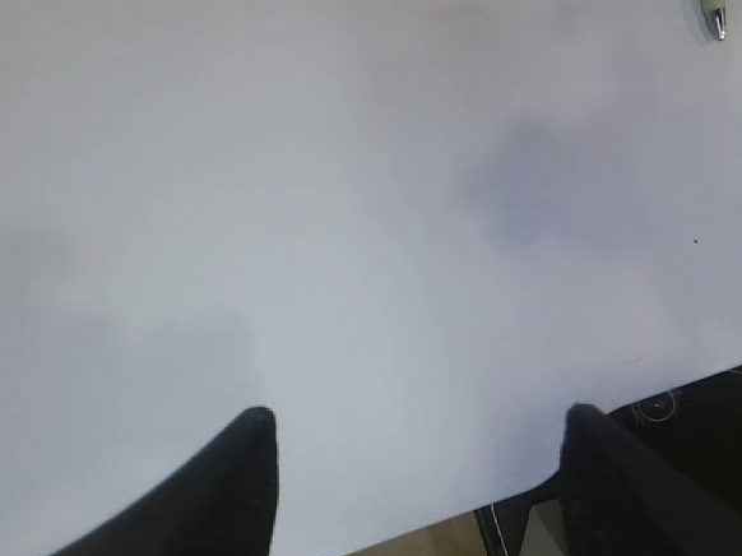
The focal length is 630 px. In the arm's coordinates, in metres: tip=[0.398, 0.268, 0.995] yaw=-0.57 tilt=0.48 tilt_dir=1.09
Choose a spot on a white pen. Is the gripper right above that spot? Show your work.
White pen: at (715, 26)
Going straight down, the gripper lands at: (432, 388)
Gap right in the image ≈ 0.155 m
Gap up in the image ≈ 0.201 m
Image right, in the arm's axes = (cos(yaw), sin(yaw)) = (cos(-0.57), sin(-0.57)) = (0.842, -0.540)
Image up, in the arm's axes = (-sin(yaw), cos(yaw)) = (0.540, 0.842)
Move = gap right × image right + gap up × image up = 0.155 × (0.842, -0.540) + 0.201 × (0.540, 0.842) = (0.239, 0.086) m
New position = tip + move = (0.398, 0.268) + (0.239, 0.086) = (0.637, 0.354) m
Length of the move = √(0.239² + 0.086²) = 0.254 m
Lined up (within 0.02 m)? 0.254 ≥ 0.02, so no
